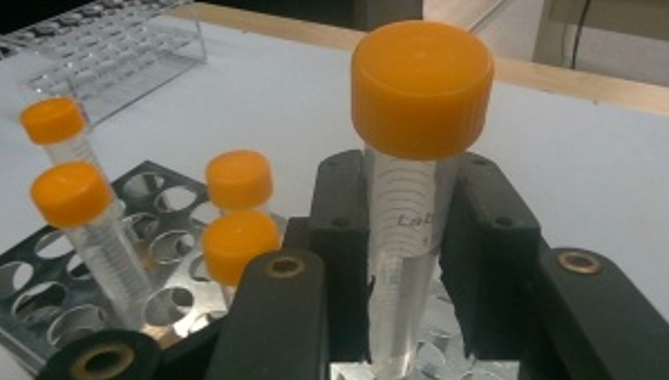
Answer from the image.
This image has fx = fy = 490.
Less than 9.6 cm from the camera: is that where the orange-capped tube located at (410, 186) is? yes
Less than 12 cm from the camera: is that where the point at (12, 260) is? no
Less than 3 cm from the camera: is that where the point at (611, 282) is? no
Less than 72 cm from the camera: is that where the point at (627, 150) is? yes
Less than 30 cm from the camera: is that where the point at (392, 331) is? yes
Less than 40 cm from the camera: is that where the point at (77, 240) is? yes
